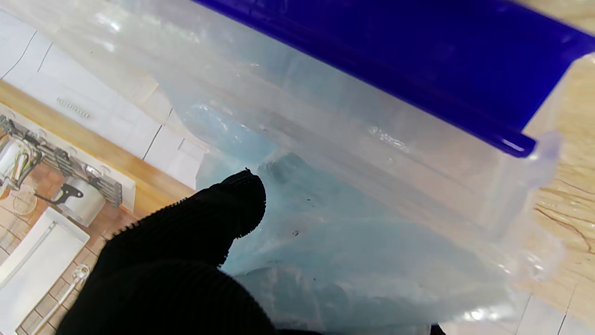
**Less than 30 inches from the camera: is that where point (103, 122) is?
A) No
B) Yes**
B)

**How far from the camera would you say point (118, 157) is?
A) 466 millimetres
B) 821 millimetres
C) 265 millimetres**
A)

